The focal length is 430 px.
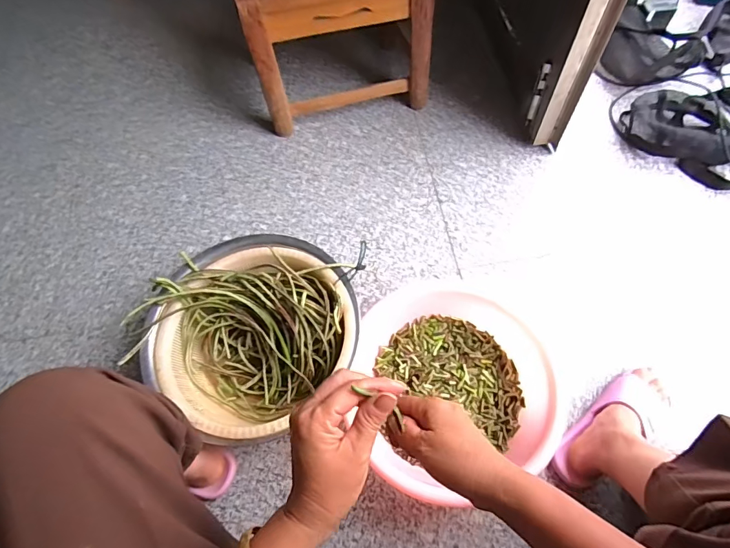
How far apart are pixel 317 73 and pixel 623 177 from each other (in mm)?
794

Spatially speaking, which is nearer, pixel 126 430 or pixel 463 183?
pixel 126 430

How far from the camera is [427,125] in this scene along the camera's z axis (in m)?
1.010

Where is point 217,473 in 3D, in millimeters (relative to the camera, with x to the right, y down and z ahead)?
(-226, 305, 650)

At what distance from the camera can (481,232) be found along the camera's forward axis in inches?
34.04

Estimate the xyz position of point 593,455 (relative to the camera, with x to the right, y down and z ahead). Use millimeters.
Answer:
(316, 251, 588)

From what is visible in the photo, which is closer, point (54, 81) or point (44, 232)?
point (44, 232)

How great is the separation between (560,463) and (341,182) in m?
0.674

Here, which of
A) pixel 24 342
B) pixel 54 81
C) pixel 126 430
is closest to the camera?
pixel 126 430

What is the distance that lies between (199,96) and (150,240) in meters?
0.444

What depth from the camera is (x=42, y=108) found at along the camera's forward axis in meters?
1.124

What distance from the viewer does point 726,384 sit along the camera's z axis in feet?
2.157

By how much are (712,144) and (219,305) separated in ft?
3.419

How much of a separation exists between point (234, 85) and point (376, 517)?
1.055 meters

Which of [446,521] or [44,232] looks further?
[44,232]

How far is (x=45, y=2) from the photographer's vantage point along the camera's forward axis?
52.52 inches

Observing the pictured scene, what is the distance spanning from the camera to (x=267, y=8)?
776mm

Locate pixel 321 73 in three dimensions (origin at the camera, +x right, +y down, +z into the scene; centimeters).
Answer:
(-11.7, -53.6, 114.0)

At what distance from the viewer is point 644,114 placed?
946 mm

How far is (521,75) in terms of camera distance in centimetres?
97.8

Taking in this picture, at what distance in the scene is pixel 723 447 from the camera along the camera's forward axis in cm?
41.6

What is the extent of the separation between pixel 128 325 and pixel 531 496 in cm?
77.9

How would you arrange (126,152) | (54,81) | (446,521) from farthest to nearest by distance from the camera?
1. (54,81)
2. (126,152)
3. (446,521)
